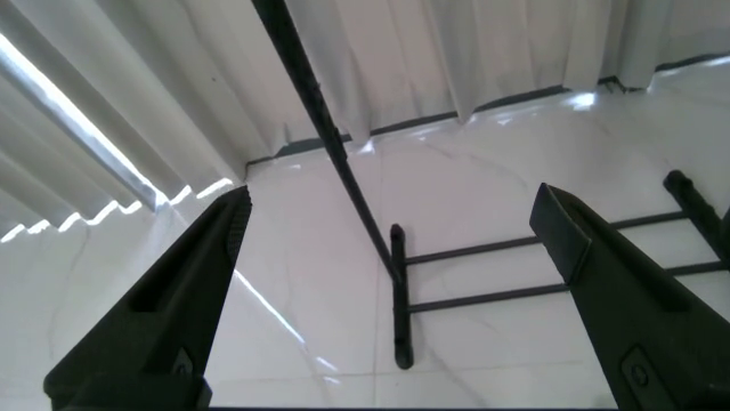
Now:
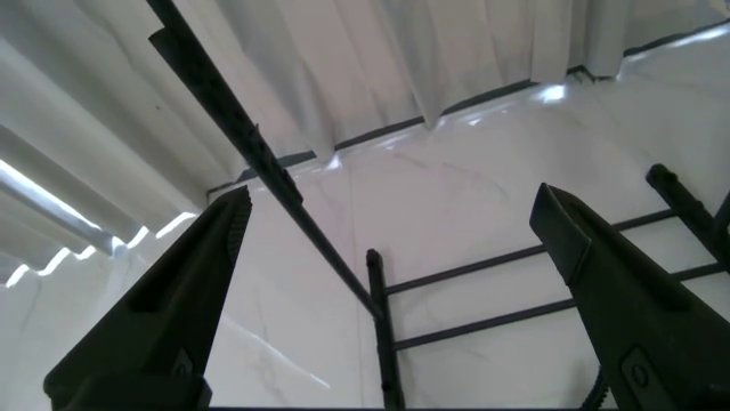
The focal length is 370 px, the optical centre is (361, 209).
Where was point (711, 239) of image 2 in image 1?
[716, 240]
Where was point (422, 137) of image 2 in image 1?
[454, 131]
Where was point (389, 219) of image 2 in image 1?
[415, 200]
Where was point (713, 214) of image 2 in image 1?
[721, 217]
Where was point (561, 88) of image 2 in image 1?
[592, 96]
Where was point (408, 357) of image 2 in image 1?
[421, 320]
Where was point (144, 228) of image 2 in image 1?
[187, 188]
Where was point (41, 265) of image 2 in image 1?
[91, 215]
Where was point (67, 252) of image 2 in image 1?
[115, 206]
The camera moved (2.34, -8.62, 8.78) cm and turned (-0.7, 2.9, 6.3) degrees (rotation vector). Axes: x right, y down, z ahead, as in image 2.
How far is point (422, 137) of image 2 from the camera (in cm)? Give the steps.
In image 1: (454, 131)
Lens distortion: small
Without the rotation = (454, 131) rotated by (0.7, -2.9, -6.3) degrees = (425, 118)
Disparity in y = 118 - 137 = -19 px
Pixels from centre = 118 - 209 = -91 px
Depth = (focal length · move down - pixels from centre · move ahead) / disparity = (370 · (-8.62) - (-91) · 8.78) / (-19) = (-3189.4 - (-798.98)) / (-19) = -2390.42 / (-19) = 125.8 cm
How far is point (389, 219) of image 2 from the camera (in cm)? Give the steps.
In image 1: (415, 200)
Lens distortion: small
Without the rotation = (415, 200) rotated by (0.7, -2.9, -6.3) degrees = (395, 191)
Disparity in y = 191 - 219 = -28 px
Pixels from centre = 191 - 209 = -18 px
Depth = (focal length · move down - pixels from centre · move ahead) / disparity = (370 · (-8.62) - (-18) · 8.78) / (-28) = (-3189.4 - (-158.04)) / (-28) = -3031.36 / (-28) = 108.3 cm
